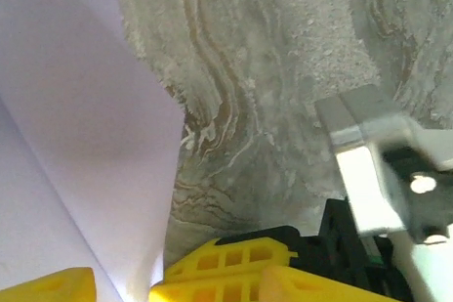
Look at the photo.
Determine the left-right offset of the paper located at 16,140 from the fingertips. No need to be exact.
Close to 5 centimetres left.
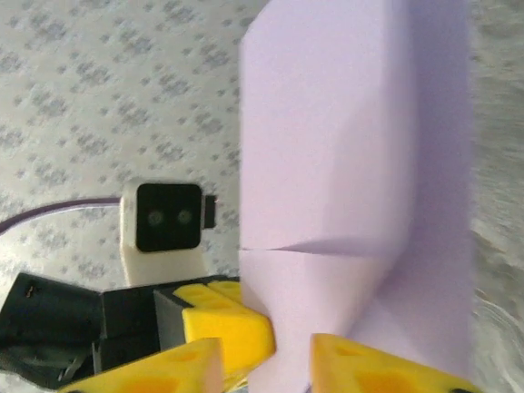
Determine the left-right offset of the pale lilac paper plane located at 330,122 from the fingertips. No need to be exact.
Close to 2 centimetres right.
